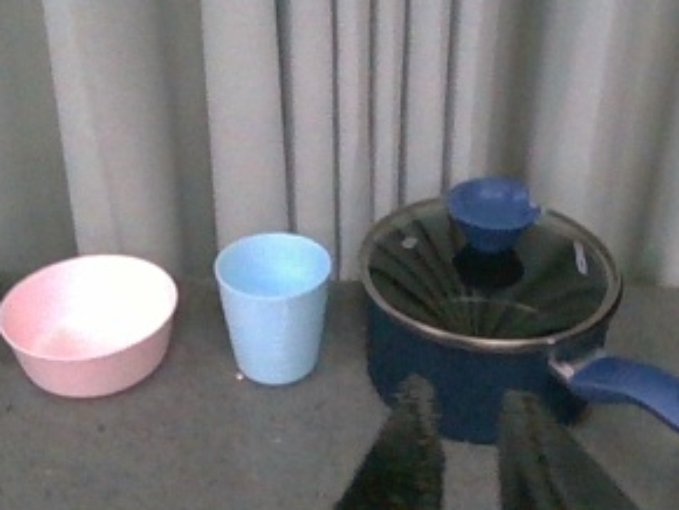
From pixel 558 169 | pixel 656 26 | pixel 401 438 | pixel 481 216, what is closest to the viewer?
pixel 401 438

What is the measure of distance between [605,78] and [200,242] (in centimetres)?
33.9

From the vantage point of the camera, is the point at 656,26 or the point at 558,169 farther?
the point at 558,169

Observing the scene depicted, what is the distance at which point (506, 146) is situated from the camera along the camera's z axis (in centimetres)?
70.5

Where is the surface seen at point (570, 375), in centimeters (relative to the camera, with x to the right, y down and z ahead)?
(13.6, 7.1, 54.7)

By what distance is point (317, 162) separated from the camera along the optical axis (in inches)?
26.96

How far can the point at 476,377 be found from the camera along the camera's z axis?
1.831ft

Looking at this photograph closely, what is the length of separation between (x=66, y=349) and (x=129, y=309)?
53 mm

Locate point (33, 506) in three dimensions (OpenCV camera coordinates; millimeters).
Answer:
(-177, 146, 552)

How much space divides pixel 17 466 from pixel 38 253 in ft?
0.802

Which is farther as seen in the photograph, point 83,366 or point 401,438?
point 83,366

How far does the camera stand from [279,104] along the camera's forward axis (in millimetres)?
663

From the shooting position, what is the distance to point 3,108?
70.1 cm

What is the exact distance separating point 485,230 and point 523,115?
6.10 inches

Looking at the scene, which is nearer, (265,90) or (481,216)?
(481,216)

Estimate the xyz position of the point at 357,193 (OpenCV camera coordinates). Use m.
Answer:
(0.014, -0.046, 0.693)

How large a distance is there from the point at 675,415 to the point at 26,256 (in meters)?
0.528

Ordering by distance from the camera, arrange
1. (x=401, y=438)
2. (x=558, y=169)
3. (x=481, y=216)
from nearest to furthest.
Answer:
1. (x=401, y=438)
2. (x=481, y=216)
3. (x=558, y=169)

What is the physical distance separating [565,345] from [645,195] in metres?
0.233

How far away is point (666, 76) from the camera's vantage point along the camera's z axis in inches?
26.44

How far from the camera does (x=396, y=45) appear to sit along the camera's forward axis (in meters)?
0.629

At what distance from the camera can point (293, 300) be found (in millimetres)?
595

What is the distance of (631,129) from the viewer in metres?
0.689
